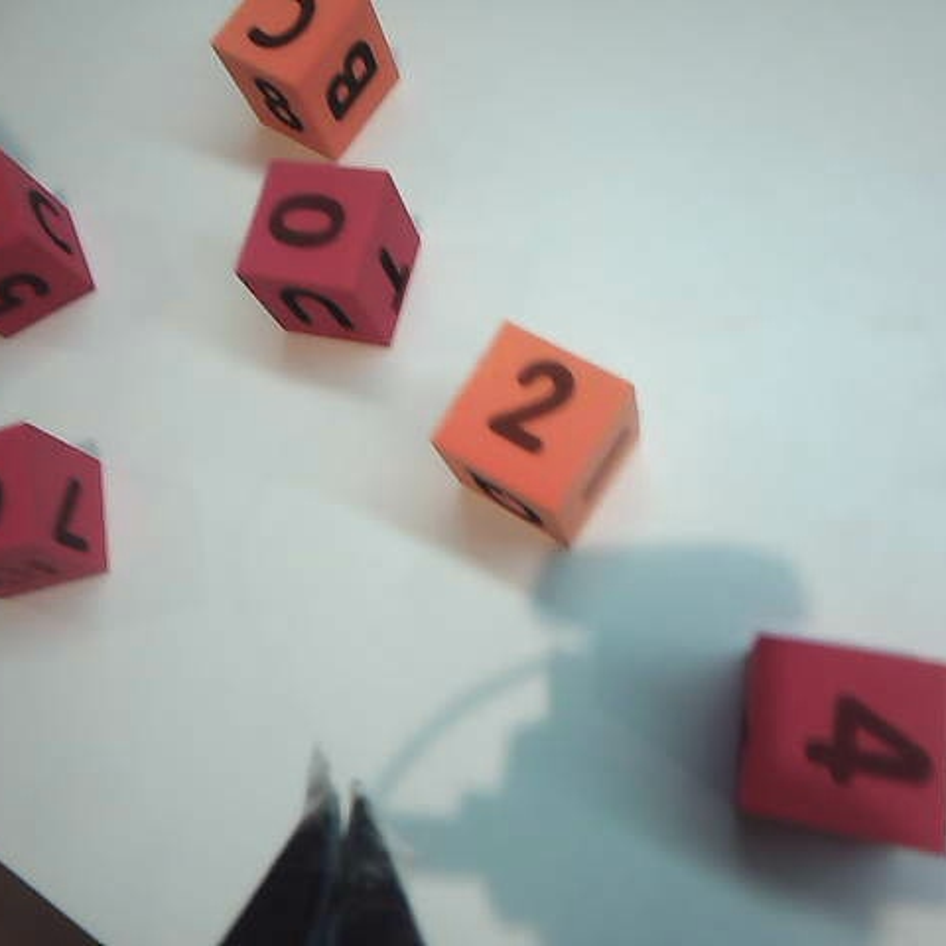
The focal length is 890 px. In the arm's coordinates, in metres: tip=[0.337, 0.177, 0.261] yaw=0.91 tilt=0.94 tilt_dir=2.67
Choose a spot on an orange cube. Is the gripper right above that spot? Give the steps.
Orange cube: pixel (539, 428)
Spot straight below the gripper: (570, 820)
Offset right in the image ≈ 0.000 m
Offset up in the image ≈ 0.120 m
Image right, in the arm's axes = (cos(yaw), sin(yaw)) = (cos(0.91), sin(0.91)) = (0.614, 0.790)
Image up, in the arm's axes = (-sin(yaw), cos(yaw)) = (-0.790, 0.614)
Move = offset right × image right + offset up × image up = 0.000 × (0.614, 0.790) + 0.120 × (-0.790, 0.614) = (-0.095, 0.074) m
Target = tip + move = (0.337, 0.177) + (-0.095, 0.074) = (0.242, 0.251) m
Distance to move = √((-0.095)² + 0.074²) = 0.120 m
Lined up (within 0.02 m)? 0.120 ≥ 0.02, so no
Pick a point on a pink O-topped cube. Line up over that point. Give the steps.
Pink O-topped cube: pixel (332, 237)
Spot straight below the gripper: (570, 820)
Offset right in the image ≈ -0.076 m
Offset up in the image ≈ 0.203 m
Image right, in the arm's axes = (cos(yaw), sin(yaw)) = (cos(0.91), sin(0.91)) = (0.614, 0.790)
Image up, in the arm's axes = (-sin(yaw), cos(yaw)) = (-0.790, 0.614)
Move = offset right × image right + offset up × image up = -0.076 × (0.614, 0.790) + 0.203 × (-0.790, 0.614) = (-0.207, 0.065) m
Target = tip + move = (0.337, 0.177) + (-0.207, 0.065) = (0.130, 0.242) m
Distance to move = √((-0.207)² + 0.065²) = 0.217 m
Lined up before the move (within 0.02 m)? 0.217 ≥ 0.02, so no
